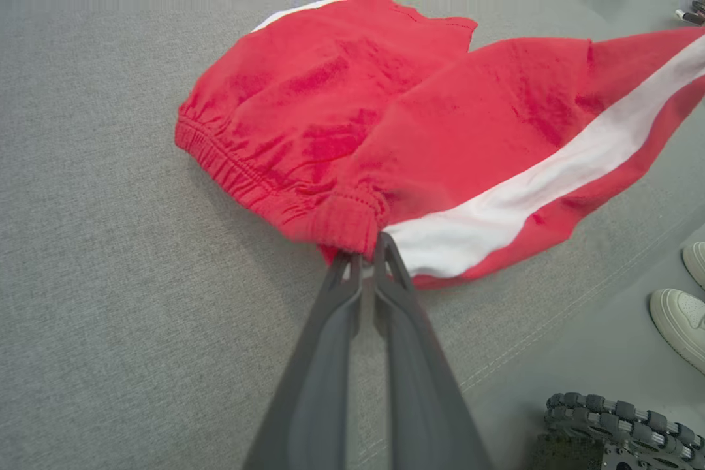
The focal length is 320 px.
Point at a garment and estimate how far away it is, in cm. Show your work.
Pixel: (321, 136)
Opposite edges: (176, 130), (656, 156)
Apparent size = √((656 - 176)² + (156 - 130)²) = 481 px
Physical size ≈ 28.5 cm
Distance = focal length × physical size / apparent size = 320 × 28.5 / 481 = 19.0 cm
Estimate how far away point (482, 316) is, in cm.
22.6
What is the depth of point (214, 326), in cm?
18.0
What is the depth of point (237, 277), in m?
0.19
